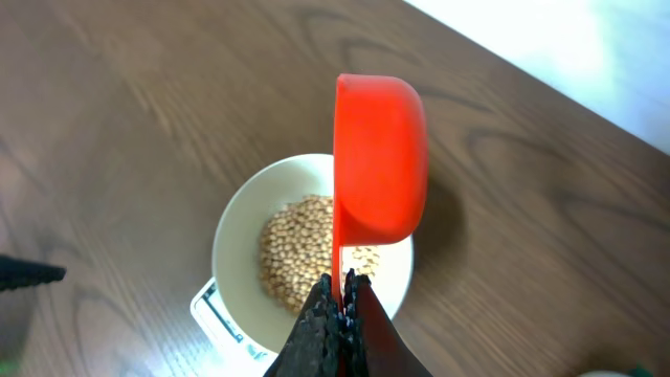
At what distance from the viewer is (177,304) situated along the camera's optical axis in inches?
15.52

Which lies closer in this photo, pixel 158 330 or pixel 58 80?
pixel 158 330

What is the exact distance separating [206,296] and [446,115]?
34.1 cm

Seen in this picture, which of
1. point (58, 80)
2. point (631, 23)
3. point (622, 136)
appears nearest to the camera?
point (631, 23)

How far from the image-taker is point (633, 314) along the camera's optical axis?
311mm

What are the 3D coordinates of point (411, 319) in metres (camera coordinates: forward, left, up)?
(0.344, -0.081, -0.135)

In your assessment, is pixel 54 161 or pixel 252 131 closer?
pixel 252 131

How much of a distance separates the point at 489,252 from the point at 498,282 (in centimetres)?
3.0

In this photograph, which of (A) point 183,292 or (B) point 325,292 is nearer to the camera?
(B) point 325,292

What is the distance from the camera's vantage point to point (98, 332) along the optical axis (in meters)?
0.402

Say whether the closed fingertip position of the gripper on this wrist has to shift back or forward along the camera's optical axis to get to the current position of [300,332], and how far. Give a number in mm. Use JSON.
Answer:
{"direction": "back", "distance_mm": 23}

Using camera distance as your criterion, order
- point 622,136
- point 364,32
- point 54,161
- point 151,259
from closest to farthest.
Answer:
point 622,136
point 151,259
point 364,32
point 54,161

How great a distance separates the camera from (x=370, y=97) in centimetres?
10.0

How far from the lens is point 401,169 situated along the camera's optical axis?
0.094 meters

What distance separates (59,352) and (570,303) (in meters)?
0.569

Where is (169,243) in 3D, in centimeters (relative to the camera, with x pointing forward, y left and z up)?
(41.8, 20.1, -7.0)

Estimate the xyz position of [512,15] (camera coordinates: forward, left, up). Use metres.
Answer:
(0.354, -0.190, 0.180)

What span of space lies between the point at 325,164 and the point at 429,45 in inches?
9.37

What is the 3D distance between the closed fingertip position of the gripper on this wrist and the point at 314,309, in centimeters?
1.5

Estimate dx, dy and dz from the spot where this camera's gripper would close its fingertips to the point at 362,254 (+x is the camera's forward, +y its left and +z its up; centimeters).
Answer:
(23.5, -3.0, -3.1)

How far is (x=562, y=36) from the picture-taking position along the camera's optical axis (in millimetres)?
330

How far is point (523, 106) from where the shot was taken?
38.5 centimetres

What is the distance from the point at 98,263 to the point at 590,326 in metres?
0.551

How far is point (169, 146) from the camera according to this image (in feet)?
1.497

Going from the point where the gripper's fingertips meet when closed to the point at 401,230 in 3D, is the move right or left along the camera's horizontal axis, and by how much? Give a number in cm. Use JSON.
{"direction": "right", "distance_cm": 2.0}

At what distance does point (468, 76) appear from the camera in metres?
0.408

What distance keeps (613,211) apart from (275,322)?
34.9cm
